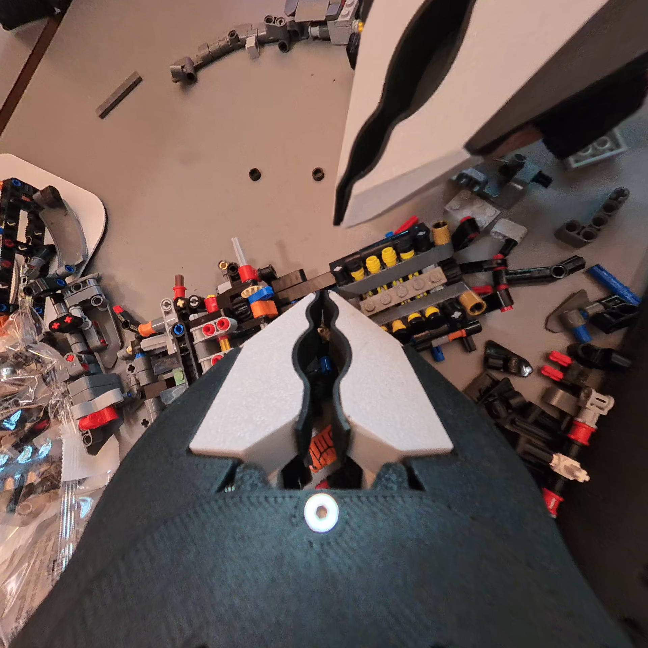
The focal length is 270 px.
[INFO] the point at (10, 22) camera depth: 11 inches.
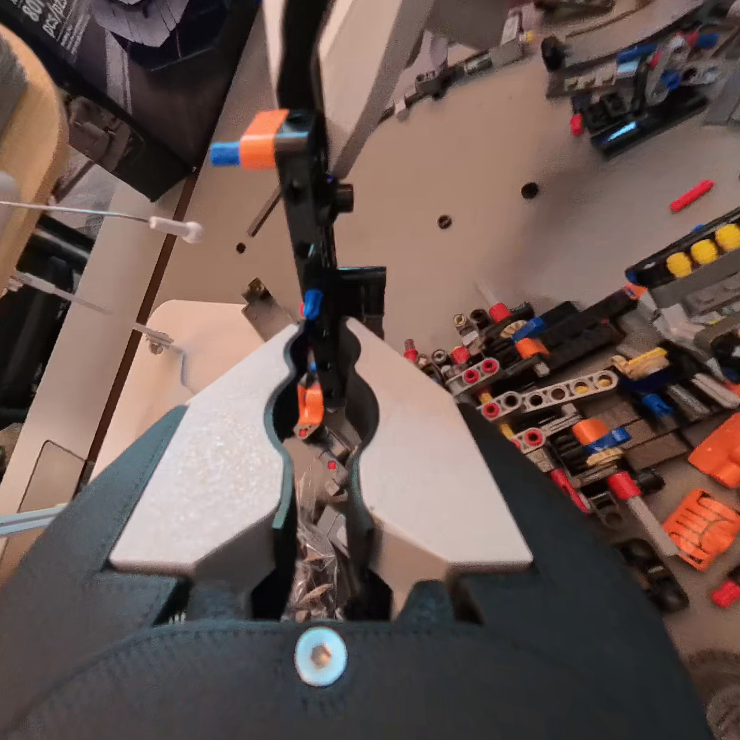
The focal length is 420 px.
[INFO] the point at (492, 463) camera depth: 3 inches.
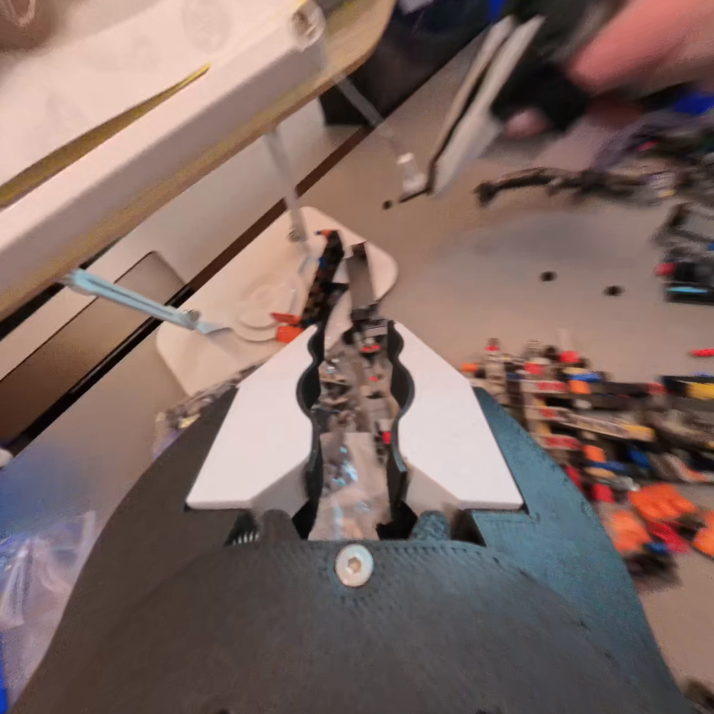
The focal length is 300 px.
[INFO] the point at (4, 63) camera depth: 4 inches.
